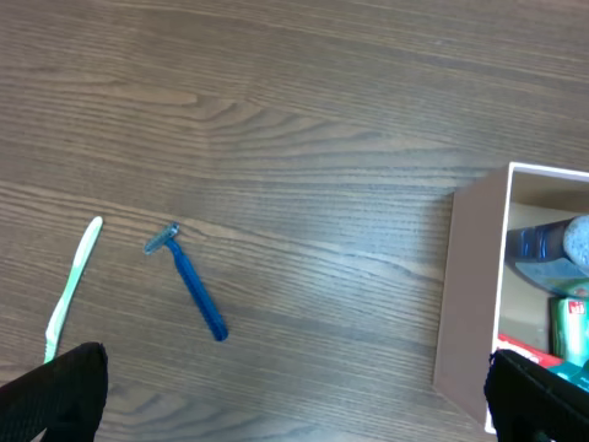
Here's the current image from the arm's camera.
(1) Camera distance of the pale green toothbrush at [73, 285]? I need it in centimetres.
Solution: About 36.8 centimeters
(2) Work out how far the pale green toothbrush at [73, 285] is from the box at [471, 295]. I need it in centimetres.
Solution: About 34.7 centimeters
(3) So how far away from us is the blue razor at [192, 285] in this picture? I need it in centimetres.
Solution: About 36.4 centimeters
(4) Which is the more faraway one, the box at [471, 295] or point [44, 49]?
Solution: Point [44, 49]
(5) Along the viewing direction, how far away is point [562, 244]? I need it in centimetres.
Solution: About 28.6 centimeters
